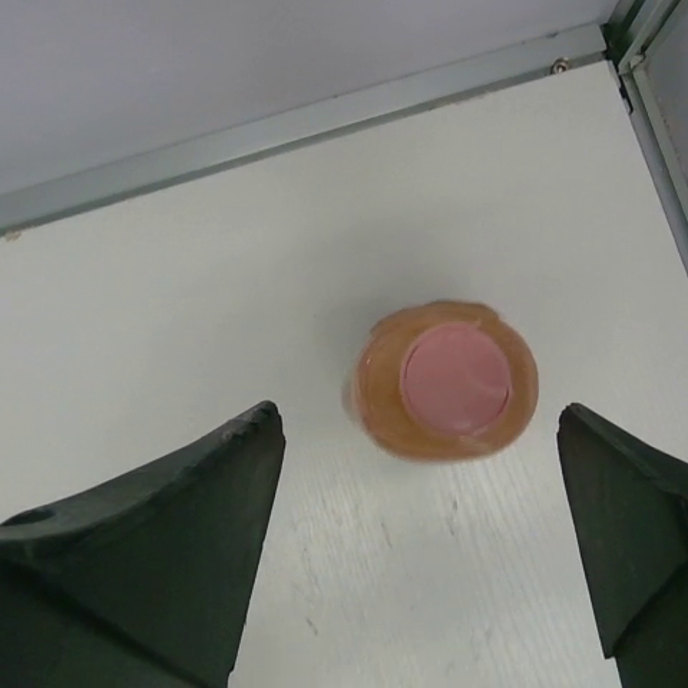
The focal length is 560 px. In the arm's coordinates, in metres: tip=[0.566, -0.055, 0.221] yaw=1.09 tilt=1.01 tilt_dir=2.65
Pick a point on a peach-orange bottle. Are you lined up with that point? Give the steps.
Peach-orange bottle: at (443, 380)
Where the gripper would land, going straight down: (421, 414)
Gap right in the image ≈ 0.006 m
Gap up in the image ≈ 0.009 m
Image right, in the arm's axes = (cos(yaw), sin(yaw)) = (cos(1.09), sin(1.09)) = (0.462, 0.887)
Image up, in the arm's axes = (-sin(yaw), cos(yaw)) = (-0.887, 0.462)
Move = gap right × image right + gap up × image up = 0.006 × (0.462, 0.887) + 0.009 × (-0.887, 0.462) = (-0.005, 0.009) m
New position = tip + move = (0.566, -0.055) + (-0.005, 0.009) = (0.561, -0.046) m
Length of the move = √((-0.005)² + 0.009²) = 0.010 m
Lined up (within 0.02 m)? 0.010 < 0.02, so yes
